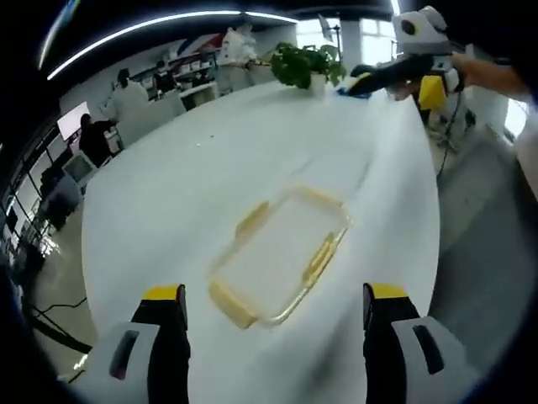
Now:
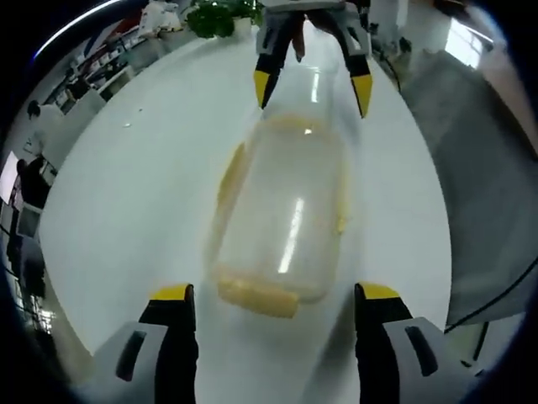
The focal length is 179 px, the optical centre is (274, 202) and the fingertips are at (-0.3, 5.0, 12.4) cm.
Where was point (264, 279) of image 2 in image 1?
[240, 294]
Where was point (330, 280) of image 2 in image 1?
[285, 314]
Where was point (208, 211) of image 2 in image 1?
[225, 239]
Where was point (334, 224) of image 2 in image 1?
[307, 275]
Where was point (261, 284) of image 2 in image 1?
[236, 296]
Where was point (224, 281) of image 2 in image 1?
[214, 284]
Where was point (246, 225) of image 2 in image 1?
[246, 258]
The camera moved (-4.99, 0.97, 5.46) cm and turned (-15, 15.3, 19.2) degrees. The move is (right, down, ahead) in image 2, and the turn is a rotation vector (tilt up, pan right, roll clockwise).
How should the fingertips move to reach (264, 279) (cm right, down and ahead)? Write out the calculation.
Same point in image 1: (240, 294)
Lens distortion: significant, but it mostly cancels in the depth
Without the rotation = (240, 294) rotated by (15, -15.3, -19.2) degrees = (218, 258)
Parallax in x = 218 - 264 = -46 px
Pixels from centre = 218 - 274 = -56 px
Depth = (focal length * move right - pixels from centre * move ahead) / parallax = (179 * (-4.99) - (-56) * 5.46) / (-46) = (-893.21 - (-305.76)) / (-46) = -587.45 / (-46) = 12.8 cm
Right of the camera ~ -0.8 cm
Down from the camera ~ 5.9 cm
From the fingertips = (right, down, depth) - fingertips = (-0.8, 5.9, 12.8) - (-0.3, 5.0, 12.4) = (-0.5, 0.9, 0.4) cm
Between the fingers? yes
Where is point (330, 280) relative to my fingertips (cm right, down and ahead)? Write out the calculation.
Same point in image 1: (285, 314)
Lens distortion: significant, but it mostly cancels in the depth
Without the rotation = (285, 314) rotated by (15, -15.3, -19.2) degrees = (264, 256)
Parallax in x = 264 - 330 = -66 px
Pixels from centre = 264 - 274 = -10 px
Depth = (focal length * move right - pixels from centre * move ahead) / parallax = (179 * (-4.99) - (-10) * 5.46) / (-66) = (-893.21 - (-54.6)) / (-66) = -838.61 / (-66) = 12.7 cm
Right of the camera ~ 4.5 cm
Down from the camera ~ 6.2 cm
From the fingertips = (right, down, depth) - fingertips = (4.5, 6.2, 12.7) - (-0.3, 5.0, 12.4) = (4.8, 1.2, 0.3) cm
Between the fingers? maybe
